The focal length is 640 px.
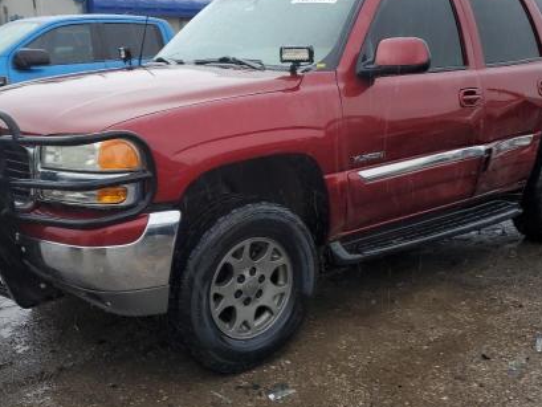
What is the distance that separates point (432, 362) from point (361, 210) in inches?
34.6

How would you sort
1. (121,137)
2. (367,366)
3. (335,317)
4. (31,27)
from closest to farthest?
(121,137) < (367,366) < (335,317) < (31,27)

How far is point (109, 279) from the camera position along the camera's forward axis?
2.66 meters

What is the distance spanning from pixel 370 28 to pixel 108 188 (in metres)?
1.74

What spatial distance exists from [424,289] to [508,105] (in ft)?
4.41

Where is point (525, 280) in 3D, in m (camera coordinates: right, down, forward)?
(1.76, 0.53, 4.37)

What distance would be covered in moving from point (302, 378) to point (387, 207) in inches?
43.4

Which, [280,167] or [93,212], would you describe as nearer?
[93,212]

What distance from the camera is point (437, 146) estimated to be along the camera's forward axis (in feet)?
12.4

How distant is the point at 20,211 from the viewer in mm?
2773

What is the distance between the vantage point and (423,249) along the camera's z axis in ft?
16.6

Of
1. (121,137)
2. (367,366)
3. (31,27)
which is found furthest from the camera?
(31,27)

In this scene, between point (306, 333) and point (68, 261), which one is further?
point (306, 333)

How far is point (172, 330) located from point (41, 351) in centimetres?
93

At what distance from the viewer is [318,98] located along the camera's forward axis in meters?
3.18

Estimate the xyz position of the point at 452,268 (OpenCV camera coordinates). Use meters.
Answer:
(1.32, 0.47, 4.63)

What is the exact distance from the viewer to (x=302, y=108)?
10.2ft

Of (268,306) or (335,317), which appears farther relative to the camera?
(335,317)

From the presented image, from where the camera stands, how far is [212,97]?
2.90 meters

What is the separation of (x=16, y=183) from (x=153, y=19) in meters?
5.22

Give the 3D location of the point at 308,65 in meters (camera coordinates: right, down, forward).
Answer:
(0.19, -0.71, 3.28)

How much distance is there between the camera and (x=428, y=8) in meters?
3.89

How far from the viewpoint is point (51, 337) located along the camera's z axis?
144 inches
